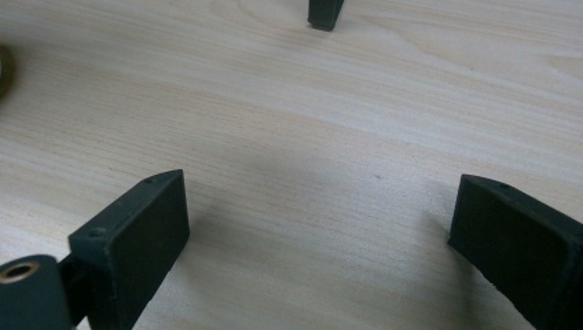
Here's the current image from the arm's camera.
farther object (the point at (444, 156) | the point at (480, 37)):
The point at (480, 37).
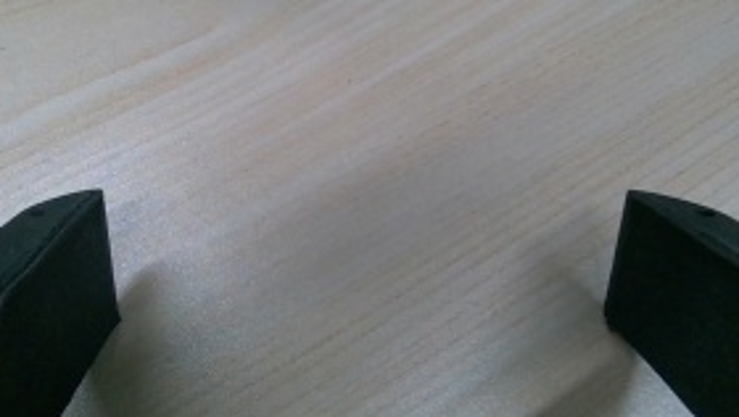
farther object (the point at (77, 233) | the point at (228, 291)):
The point at (228, 291).
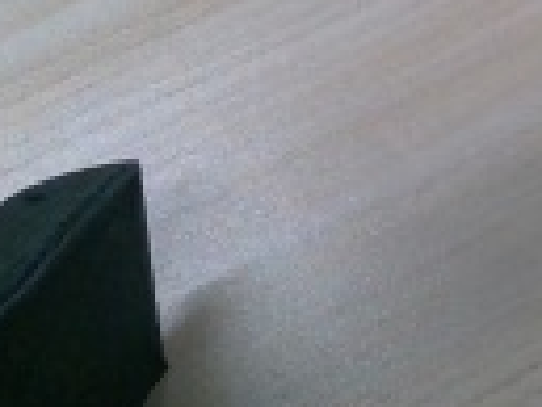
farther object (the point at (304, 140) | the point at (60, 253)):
The point at (304, 140).
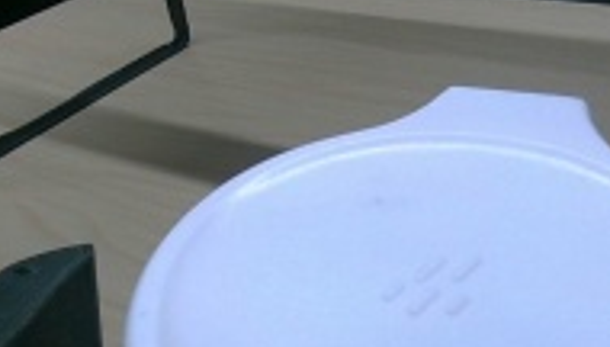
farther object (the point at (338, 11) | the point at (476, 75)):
The point at (338, 11).
